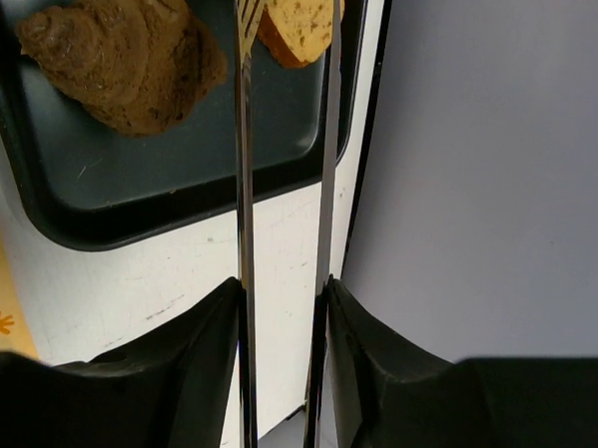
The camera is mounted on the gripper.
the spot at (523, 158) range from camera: 32.0 cm.
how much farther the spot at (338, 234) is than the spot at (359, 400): 36.7 cm.
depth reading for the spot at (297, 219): 36.9 cm.
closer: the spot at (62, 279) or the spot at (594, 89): The spot at (62, 279).
